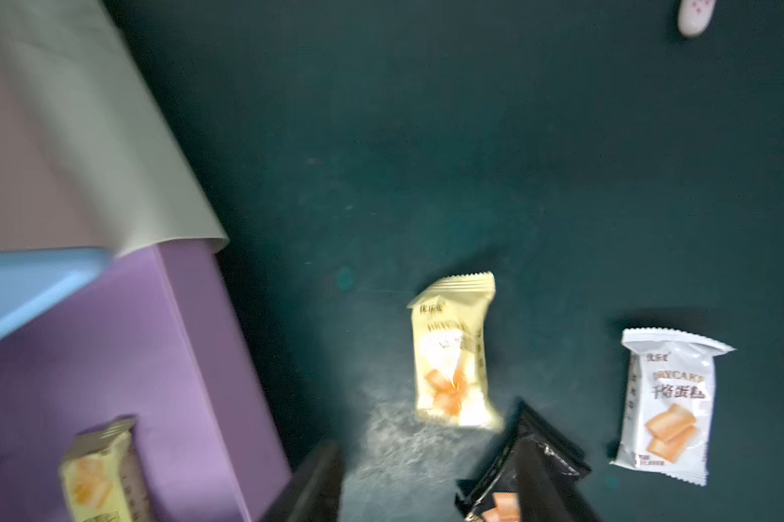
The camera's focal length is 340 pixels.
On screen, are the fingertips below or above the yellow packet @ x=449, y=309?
below

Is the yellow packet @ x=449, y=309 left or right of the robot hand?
right

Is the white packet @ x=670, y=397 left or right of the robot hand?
right

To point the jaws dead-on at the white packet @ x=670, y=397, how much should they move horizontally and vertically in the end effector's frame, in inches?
right 5.9, then down 2.5

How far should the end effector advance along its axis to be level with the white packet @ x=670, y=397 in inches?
3.6

